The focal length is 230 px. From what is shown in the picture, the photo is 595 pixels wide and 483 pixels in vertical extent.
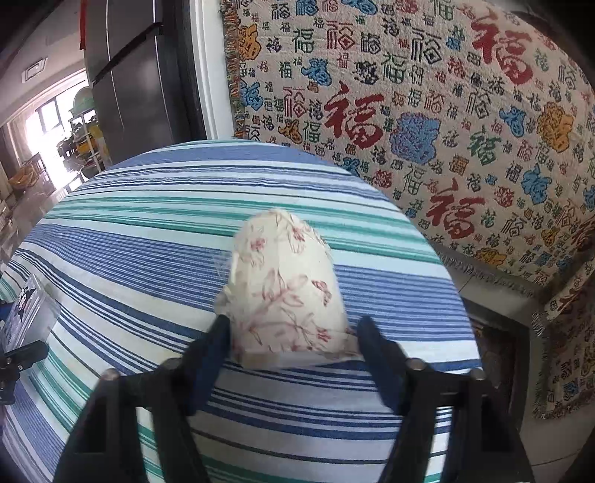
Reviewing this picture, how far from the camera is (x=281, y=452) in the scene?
3.23 inches

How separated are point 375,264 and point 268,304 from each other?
94mm

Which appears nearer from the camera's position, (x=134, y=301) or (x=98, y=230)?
(x=134, y=301)

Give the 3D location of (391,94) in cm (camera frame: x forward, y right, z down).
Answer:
(28.1, 16.1, -26.7)

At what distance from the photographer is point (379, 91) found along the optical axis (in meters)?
0.288

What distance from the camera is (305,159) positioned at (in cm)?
26.7

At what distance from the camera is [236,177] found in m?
0.240

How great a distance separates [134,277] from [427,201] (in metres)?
0.480

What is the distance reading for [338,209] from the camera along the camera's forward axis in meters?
0.202

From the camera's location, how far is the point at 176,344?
119 millimetres

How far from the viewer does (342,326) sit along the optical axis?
109 millimetres

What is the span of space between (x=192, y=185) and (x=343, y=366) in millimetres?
235

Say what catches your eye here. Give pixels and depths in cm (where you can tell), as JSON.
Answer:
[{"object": "dark refrigerator", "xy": [138, 74]}, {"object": "crumpled floral paper wad", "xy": [286, 294], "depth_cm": 10.3}, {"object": "patterned cloth", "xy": [428, 112], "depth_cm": 27.1}]

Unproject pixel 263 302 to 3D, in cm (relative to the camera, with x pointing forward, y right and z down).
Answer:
(10.4, -1.4, 2.1)

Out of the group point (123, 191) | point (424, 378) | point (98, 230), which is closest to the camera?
point (424, 378)

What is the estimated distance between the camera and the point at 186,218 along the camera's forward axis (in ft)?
0.643

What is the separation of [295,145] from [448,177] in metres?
0.325
